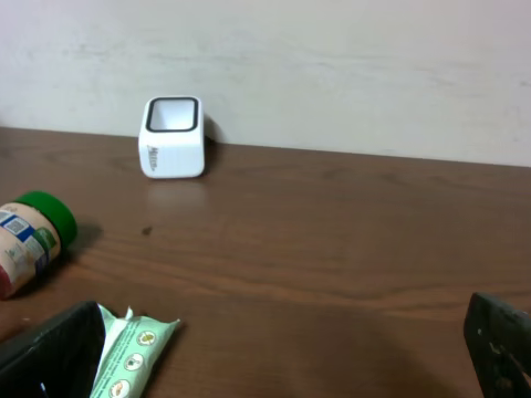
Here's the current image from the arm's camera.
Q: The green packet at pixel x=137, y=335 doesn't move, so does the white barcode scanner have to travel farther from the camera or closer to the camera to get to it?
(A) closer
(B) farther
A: (A)
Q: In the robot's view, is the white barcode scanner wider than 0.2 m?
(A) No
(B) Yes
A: (A)
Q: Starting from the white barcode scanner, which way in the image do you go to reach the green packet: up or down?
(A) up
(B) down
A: (B)
